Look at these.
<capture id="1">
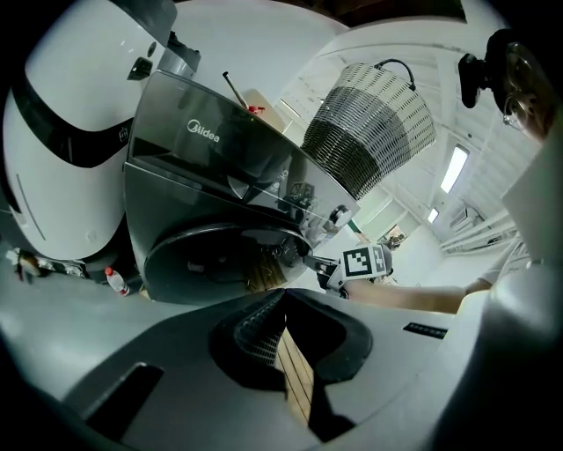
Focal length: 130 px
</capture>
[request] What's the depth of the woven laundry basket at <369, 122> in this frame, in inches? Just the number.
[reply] 11.4
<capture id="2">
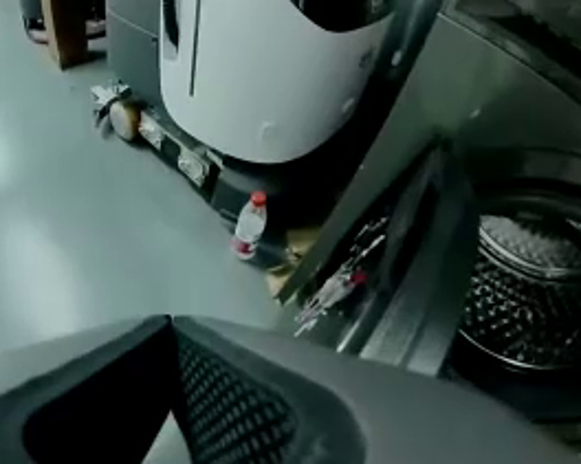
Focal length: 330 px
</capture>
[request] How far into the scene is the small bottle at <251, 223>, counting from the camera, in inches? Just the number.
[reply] 31.3
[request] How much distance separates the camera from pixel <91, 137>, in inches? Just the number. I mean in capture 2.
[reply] 38.4
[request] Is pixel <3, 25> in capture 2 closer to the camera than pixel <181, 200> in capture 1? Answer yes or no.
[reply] no
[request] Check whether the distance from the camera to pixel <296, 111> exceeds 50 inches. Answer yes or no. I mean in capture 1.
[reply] yes
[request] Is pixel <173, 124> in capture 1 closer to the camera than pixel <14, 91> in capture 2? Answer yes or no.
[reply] yes
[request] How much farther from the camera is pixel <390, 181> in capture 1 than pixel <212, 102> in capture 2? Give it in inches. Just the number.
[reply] 129.0
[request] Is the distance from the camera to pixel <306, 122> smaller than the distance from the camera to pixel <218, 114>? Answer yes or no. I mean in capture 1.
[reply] no
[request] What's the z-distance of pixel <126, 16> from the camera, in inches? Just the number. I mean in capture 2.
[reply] 25.1
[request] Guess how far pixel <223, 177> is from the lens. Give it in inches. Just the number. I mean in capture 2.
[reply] 31.5
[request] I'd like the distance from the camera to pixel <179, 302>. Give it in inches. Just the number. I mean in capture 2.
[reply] 31.6
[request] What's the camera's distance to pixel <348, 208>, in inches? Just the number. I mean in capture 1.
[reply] 14.9
